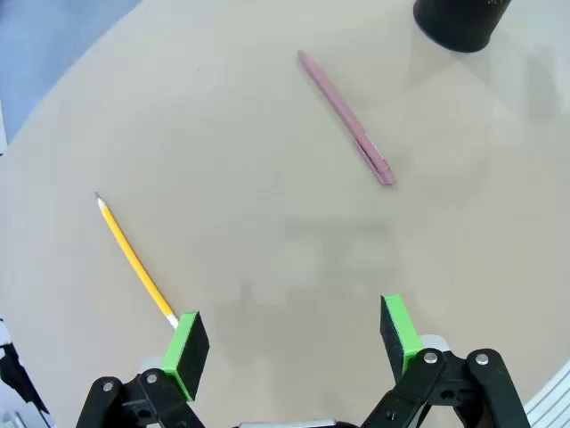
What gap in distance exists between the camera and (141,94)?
0.293m

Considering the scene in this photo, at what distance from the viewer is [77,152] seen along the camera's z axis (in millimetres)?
301

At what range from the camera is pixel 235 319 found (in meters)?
0.254

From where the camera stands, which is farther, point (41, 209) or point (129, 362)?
point (41, 209)

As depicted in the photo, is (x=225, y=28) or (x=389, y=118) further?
(x=225, y=28)

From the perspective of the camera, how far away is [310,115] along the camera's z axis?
261 mm

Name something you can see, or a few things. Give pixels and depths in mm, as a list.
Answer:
- yellow pencil (136, 262): 268 mm
- reddish-brown pen (346, 119): 252 mm

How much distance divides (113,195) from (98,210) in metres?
0.025

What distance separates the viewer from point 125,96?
11.68 inches

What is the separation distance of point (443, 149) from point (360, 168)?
0.074 metres

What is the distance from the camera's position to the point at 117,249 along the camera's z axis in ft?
0.916

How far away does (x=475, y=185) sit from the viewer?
23.3cm

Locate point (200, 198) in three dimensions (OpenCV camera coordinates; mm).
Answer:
(-73, -18, 269)

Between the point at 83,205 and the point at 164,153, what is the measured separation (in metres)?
0.110

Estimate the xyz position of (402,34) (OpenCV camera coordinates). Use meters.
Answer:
(0.108, -0.173, 0.255)

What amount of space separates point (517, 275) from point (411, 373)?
0.675 feet

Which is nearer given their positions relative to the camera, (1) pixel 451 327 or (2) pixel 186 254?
(1) pixel 451 327

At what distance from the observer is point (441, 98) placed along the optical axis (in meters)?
0.244
